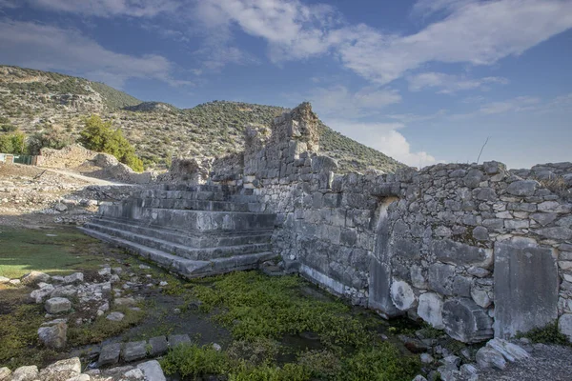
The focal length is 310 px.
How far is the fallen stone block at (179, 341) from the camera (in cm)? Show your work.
Opposite edges: (168, 342), (190, 338)
Actual size ≈ 26.4 cm
Size in pixels = √((190 − 168)² + (342 − 338)²) = 22 px
Depth = focal length × actual size ÷ size in pixels = 310 × 26.4 ÷ 22 = 372.0 cm
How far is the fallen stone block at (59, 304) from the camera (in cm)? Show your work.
Opposite edges: (44, 305), (71, 305)
Actual size ≈ 36.8 cm
Size in pixels = 71 − 44 = 27 px
Depth = focal length × actual size ÷ size in pixels = 310 × 36.8 ÷ 27 = 422.5 cm
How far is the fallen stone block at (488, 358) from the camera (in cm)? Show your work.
Opposite edges: (475, 359), (505, 359)
Actual size ≈ 26.5 cm
Size in pixels = 505 − 475 = 30 px
Depth = focal length × actual size ÷ size in pixels = 310 × 26.5 ÷ 30 = 273.8 cm
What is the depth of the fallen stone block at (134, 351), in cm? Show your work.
Opposite edges: (122, 351), (147, 351)
Actual size ≈ 26.4 cm
Size in pixels = 147 − 122 = 25 px
Depth = focal length × actual size ÷ size in pixels = 310 × 26.4 ÷ 25 = 327.4 cm
